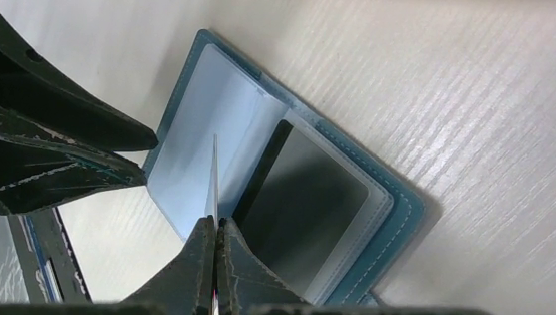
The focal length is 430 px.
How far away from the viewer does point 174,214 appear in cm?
23.9

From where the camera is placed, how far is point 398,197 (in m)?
0.16

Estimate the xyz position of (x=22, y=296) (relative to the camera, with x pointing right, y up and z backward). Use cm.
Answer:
(-28.4, -15.5, -44.2)

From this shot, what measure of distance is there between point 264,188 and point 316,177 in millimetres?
28

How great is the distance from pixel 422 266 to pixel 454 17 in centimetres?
8.5

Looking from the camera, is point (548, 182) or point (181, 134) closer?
point (548, 182)

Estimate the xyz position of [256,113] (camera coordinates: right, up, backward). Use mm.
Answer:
(-10, 20, -202)

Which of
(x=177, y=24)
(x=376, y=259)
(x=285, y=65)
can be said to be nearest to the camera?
(x=376, y=259)

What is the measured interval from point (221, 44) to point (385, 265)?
137 millimetres

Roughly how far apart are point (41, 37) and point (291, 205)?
396 millimetres

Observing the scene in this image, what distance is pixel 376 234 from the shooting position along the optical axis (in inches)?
6.33

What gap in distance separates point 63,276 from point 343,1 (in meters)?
0.34

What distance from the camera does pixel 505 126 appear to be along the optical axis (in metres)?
0.14

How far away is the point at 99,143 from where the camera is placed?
0.24 m

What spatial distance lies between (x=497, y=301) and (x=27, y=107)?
0.23 metres

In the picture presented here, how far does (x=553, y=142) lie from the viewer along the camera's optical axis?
134 mm

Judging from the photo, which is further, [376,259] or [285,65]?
[285,65]

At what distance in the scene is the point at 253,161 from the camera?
20.1 cm

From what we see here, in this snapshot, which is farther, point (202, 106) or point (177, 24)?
point (177, 24)

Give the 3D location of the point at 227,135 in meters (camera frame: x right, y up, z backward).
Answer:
(-0.025, 0.011, -0.214)

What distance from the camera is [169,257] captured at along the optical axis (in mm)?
259

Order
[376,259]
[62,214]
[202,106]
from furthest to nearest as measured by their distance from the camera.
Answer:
[62,214]
[202,106]
[376,259]

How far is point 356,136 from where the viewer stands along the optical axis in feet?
0.58
